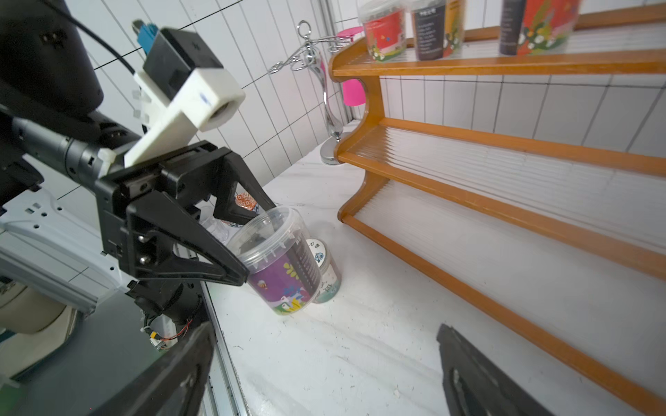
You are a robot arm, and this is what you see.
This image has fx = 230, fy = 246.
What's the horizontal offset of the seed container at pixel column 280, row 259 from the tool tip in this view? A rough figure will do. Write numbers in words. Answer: Left by three centimetres.
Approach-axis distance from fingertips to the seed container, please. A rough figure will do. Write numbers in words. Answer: Six centimetres.
